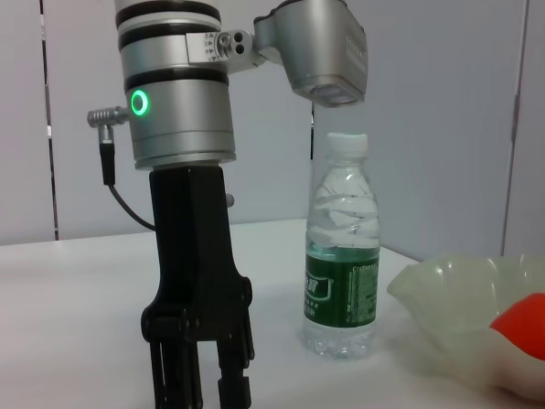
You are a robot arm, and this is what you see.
**Which one is more distant from the lens: pixel (x=400, y=339) or pixel (x=388, y=395)?**
Pixel (x=400, y=339)

**Which one is more distant from the lens: the bottle at (x=344, y=261) or pixel (x=140, y=188)?**
Pixel (x=140, y=188)

**Which one is more distant from the lens: pixel (x=97, y=318) or pixel (x=464, y=371)?**
Pixel (x=97, y=318)

**Which one is more distant from the lens: pixel (x=469, y=54) or pixel (x=46, y=53)?**
Pixel (x=46, y=53)

**Calculate the distance from the bottle at (x=344, y=261) to pixel (x=400, y=339). Report lengths in cm.**
Around 11.5 cm

**Roughly how far is pixel (x=388, y=395) from pixel (x=469, y=54) in the actual scene in cm?**
Around 39.5 cm

